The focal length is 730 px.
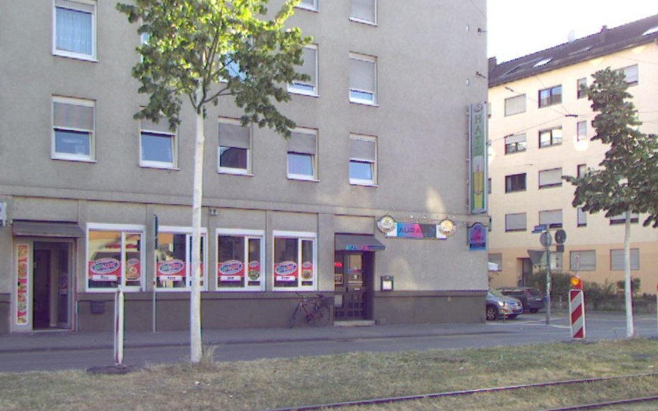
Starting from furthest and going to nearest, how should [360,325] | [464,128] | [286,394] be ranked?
[464,128] → [360,325] → [286,394]

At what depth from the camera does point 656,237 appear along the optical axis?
150 feet

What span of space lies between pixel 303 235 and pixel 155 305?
5647 millimetres

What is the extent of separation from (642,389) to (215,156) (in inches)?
599

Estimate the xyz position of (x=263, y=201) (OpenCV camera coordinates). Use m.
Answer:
(-2.11, -0.13, 23.16)

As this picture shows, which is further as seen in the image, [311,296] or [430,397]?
[311,296]

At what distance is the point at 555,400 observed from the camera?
355 inches

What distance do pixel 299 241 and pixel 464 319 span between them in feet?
23.5

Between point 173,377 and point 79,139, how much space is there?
551 inches

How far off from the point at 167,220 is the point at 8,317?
5.15 meters

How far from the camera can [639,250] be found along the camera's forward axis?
4657 centimetres

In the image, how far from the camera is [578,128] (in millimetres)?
50815

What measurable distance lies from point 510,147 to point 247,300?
122 feet

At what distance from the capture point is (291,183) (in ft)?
78.2

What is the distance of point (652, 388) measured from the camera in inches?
388

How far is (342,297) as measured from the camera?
2508 centimetres

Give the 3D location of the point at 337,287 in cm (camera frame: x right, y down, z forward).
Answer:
(28, 272, 2491)

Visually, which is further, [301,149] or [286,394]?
[301,149]

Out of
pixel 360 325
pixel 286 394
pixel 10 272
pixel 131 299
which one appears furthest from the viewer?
pixel 360 325

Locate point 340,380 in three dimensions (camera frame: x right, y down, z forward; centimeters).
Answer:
(14, 226, 968)

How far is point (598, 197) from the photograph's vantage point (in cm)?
1565

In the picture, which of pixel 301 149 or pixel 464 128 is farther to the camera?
pixel 464 128

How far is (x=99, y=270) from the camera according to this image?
20064mm
